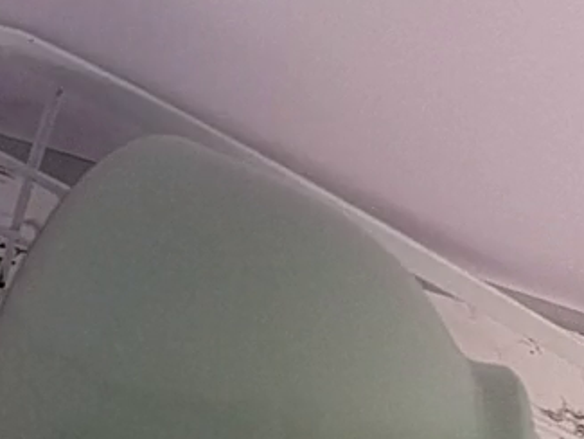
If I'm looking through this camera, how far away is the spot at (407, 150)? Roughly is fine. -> 29 centimetres
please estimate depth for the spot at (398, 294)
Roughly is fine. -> 8 centimetres
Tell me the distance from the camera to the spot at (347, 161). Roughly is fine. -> 29 centimetres
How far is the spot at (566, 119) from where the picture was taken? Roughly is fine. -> 27 centimetres
